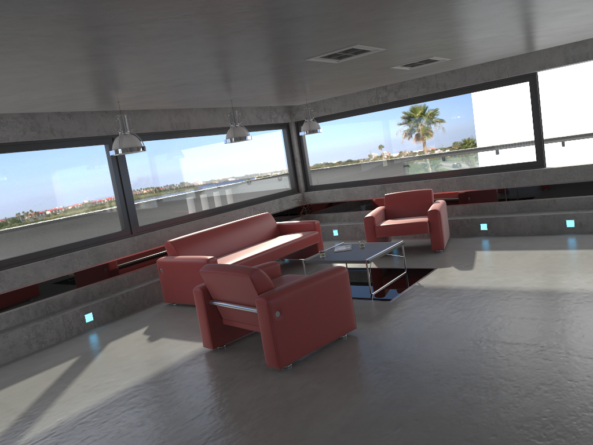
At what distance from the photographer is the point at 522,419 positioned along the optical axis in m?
3.11

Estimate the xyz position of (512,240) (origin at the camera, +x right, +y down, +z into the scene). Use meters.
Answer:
(3.27, 0.28, 7.78)

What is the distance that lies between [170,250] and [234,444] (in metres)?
4.16

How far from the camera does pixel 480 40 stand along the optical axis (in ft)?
17.5

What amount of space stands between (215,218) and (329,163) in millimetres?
2929

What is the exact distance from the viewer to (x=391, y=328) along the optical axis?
4948mm

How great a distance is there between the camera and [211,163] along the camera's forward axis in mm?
9013

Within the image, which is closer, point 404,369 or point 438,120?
point 404,369

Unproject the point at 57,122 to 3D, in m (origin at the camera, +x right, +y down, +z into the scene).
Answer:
(-3.11, -1.30, 6.66)

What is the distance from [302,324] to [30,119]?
4449mm

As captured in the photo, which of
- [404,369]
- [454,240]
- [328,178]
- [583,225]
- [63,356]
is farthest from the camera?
[328,178]

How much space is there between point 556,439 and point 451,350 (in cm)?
140

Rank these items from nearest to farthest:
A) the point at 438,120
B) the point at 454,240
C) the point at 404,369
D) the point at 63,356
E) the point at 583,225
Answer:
the point at 404,369 → the point at 63,356 → the point at 583,225 → the point at 454,240 → the point at 438,120

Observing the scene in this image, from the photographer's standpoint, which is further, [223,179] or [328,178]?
[328,178]

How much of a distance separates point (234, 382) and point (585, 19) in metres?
4.77

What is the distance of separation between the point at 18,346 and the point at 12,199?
178 centimetres

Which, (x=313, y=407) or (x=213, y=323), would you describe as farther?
(x=213, y=323)

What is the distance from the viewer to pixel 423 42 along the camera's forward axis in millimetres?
4909

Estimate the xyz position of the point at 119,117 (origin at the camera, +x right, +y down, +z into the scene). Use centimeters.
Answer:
(-192, -114, 557)

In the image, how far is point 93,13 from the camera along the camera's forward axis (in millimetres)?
2618

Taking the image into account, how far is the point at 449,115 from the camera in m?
8.94

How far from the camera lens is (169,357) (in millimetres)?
5092

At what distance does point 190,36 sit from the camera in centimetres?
336
